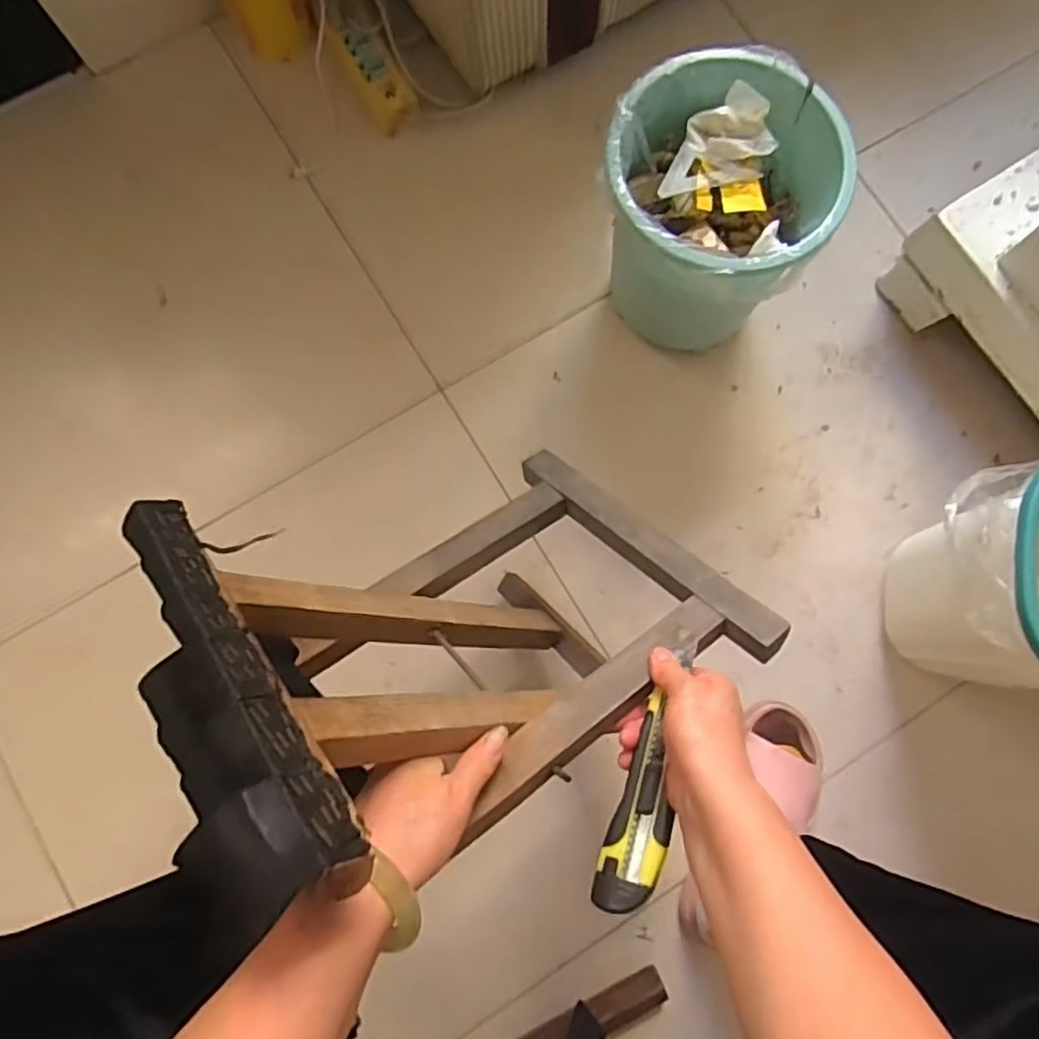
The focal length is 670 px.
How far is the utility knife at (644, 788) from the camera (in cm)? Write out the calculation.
Edges: (663, 694), (596, 907)
True size across the view ≈ 14.7 cm
Size in the image = √((663 − 596)² + (907 − 694)²) = 223 px
Depth = focal length × true size ÷ size in the image = 670 × 14.7 ÷ 223 = 44.2 cm
